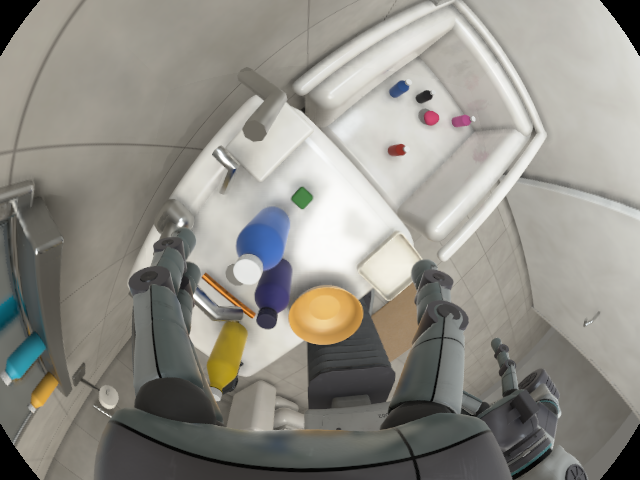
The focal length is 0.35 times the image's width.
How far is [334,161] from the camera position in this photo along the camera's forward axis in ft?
1.39

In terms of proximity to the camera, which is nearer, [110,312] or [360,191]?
[360,191]

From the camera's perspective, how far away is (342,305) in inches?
20.45

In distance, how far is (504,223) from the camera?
1.41 m

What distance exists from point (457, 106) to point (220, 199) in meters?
1.43

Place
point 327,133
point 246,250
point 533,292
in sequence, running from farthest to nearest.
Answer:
point 533,292 > point 327,133 > point 246,250

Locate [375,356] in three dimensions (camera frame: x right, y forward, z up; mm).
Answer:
(197, 698, -414)

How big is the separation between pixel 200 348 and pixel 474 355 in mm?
2821

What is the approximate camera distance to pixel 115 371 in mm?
1090

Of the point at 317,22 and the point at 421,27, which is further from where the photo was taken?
the point at 421,27

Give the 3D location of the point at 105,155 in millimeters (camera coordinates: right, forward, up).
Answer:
(-315, 200, 124)

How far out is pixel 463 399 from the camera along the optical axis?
0.15 metres

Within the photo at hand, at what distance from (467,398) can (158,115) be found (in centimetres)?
56.1

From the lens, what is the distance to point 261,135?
0.686ft

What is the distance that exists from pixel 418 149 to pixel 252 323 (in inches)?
46.92

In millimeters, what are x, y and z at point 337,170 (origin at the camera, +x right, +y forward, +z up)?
(35, 428, 139)

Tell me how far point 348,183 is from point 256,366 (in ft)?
1.94

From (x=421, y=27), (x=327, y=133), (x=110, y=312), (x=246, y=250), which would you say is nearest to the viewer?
(x=246, y=250)

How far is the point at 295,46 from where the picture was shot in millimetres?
393

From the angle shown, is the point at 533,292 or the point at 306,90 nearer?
the point at 306,90

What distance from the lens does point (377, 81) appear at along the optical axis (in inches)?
31.08

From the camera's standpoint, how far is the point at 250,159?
0.37 metres

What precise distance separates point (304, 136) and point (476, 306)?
215.4cm
